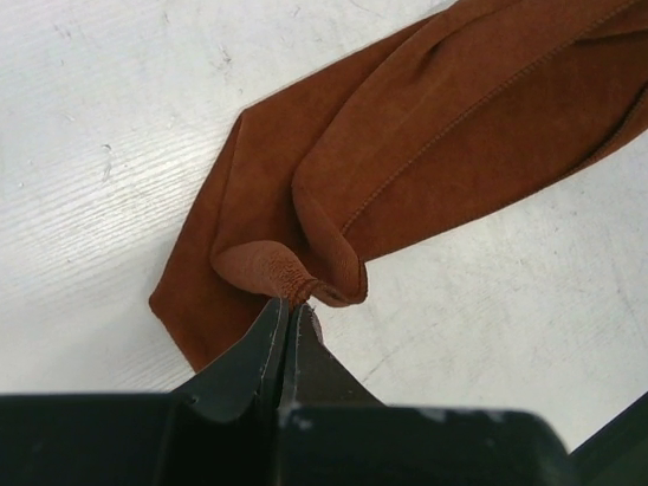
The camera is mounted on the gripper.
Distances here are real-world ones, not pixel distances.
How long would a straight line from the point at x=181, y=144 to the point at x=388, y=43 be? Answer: 16.6 cm
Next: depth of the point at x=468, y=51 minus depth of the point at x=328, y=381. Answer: 26.5 cm
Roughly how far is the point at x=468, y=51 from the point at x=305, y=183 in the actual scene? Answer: 16.0 cm
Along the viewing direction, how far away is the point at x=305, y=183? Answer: 31.4 cm
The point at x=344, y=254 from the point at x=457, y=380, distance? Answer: 15.4 cm
